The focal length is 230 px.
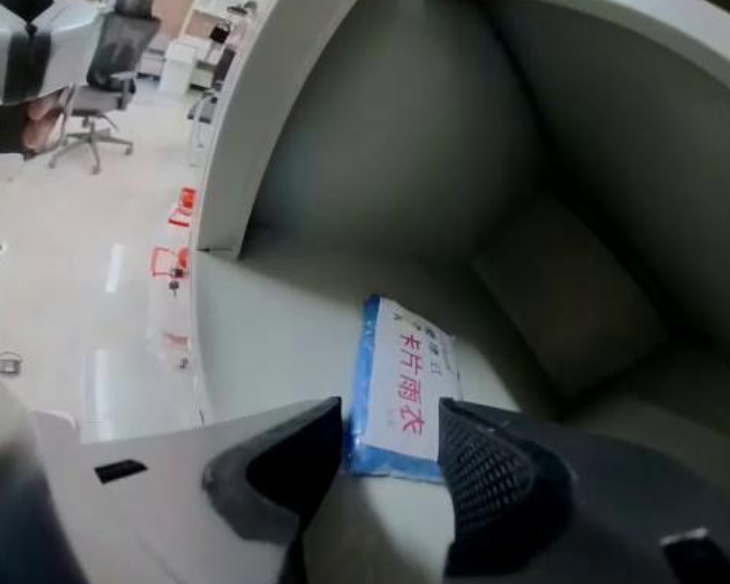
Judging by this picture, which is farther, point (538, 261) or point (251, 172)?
point (538, 261)

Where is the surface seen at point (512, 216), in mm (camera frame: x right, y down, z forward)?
(238, -124, 325)

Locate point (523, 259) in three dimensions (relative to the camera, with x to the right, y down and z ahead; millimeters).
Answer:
(260, -53, 333)

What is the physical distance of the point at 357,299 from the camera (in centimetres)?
17.9

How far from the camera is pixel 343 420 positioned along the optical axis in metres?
0.13

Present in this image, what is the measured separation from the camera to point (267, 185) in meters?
0.14

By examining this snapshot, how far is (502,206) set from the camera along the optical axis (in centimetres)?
28.9

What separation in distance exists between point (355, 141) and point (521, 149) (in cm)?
19.6

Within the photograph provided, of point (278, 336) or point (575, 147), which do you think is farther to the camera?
point (575, 147)

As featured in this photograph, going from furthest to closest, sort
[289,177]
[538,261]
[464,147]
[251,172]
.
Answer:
1. [538,261]
2. [464,147]
3. [289,177]
4. [251,172]

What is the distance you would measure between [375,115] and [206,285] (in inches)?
5.68

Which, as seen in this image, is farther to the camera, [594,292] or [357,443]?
[594,292]

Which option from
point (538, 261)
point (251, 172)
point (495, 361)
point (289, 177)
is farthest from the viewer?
point (538, 261)

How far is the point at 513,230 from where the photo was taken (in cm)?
34.2

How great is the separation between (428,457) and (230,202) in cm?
18.0

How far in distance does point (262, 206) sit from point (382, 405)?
0.497 feet

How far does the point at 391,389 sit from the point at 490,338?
195 millimetres

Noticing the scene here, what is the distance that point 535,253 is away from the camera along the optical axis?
31.6cm

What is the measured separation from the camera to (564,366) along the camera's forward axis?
279mm

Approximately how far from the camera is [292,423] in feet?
0.27

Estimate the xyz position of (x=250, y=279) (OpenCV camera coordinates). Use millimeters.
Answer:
(-70, -7, 137)

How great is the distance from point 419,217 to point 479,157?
0.285ft

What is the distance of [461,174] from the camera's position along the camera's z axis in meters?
0.20
